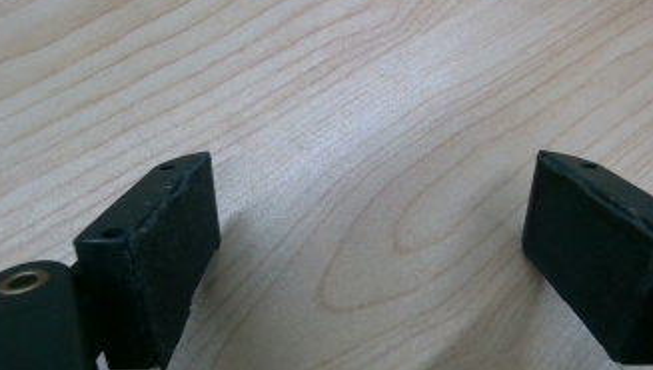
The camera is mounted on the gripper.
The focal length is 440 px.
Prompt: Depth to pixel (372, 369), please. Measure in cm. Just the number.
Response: 9.1

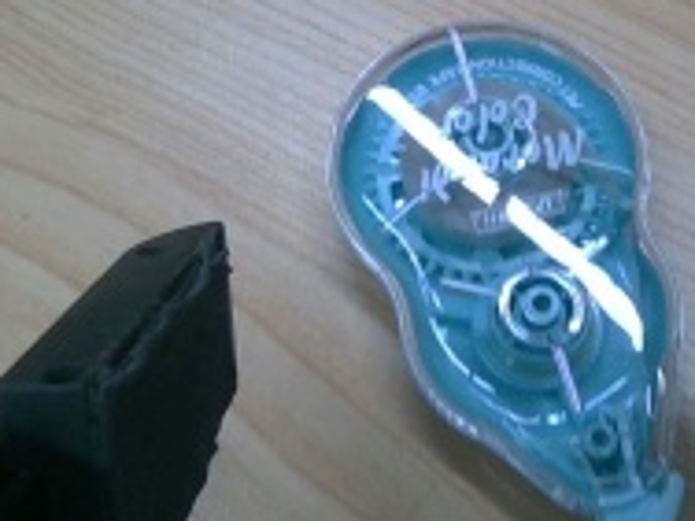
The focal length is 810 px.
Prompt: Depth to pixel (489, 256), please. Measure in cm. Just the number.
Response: 12.0

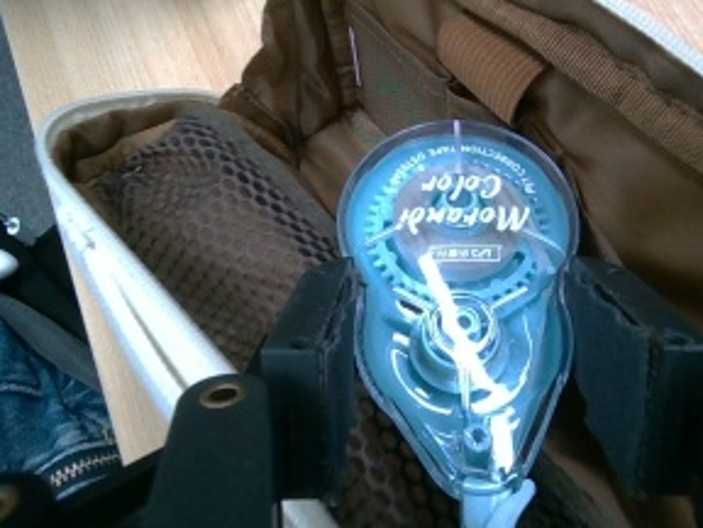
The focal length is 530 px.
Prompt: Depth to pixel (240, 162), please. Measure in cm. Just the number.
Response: 14.9

